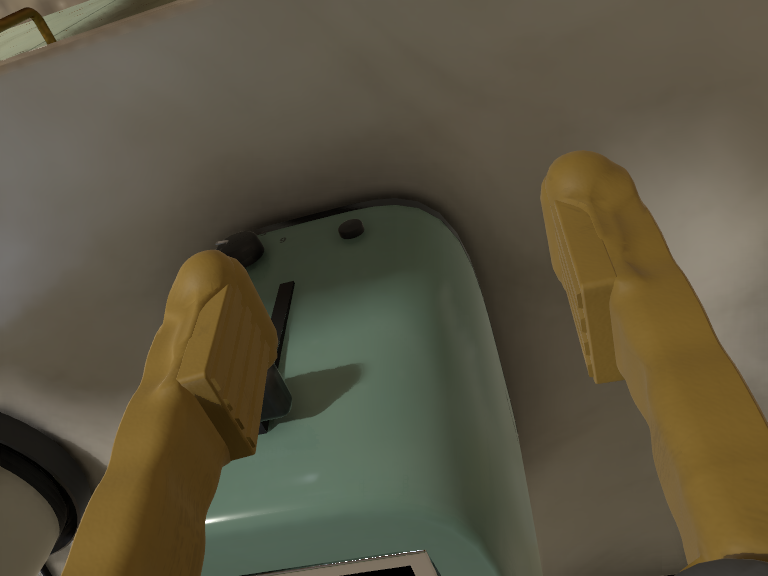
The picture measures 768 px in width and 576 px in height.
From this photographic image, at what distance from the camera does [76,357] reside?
42.3cm

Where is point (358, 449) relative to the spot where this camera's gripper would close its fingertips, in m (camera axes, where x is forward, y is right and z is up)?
(0.076, -0.012, -0.060)

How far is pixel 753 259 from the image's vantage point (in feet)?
1.204

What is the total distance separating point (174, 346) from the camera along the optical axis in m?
0.115

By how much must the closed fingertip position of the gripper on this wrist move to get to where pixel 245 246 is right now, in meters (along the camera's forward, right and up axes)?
(0.179, -0.073, 0.016)

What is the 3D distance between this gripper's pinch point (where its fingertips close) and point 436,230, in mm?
192

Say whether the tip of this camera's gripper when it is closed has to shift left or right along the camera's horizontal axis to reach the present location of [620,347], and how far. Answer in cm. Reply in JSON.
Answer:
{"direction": "right", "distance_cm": 3.3}

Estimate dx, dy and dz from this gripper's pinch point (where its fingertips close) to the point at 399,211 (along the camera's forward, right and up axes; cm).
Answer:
(19.1, 0.5, 3.5)

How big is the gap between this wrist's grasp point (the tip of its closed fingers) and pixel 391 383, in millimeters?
102

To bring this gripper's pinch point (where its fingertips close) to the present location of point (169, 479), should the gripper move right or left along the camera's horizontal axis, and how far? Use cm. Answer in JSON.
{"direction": "left", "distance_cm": 3.6}

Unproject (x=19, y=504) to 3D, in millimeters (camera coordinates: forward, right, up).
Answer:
(441, -258, -153)

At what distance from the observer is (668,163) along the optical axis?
33.2cm

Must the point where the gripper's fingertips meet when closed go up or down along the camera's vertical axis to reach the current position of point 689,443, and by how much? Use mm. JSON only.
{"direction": "down", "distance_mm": 22}

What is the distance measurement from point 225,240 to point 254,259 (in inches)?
0.77

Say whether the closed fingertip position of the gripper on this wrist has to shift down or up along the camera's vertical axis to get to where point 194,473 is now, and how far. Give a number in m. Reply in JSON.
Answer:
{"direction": "down", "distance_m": 0.035}

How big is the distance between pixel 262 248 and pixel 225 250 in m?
0.019

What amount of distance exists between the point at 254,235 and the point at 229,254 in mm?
17

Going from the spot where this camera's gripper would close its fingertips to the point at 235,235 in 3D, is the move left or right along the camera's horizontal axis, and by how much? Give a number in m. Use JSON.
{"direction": "left", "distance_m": 0.081}

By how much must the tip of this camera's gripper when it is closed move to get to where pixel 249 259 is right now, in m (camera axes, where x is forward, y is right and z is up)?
(0.180, -0.071, 0.009)

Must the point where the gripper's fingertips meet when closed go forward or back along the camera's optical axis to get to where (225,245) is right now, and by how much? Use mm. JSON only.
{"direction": "forward", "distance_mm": 186}
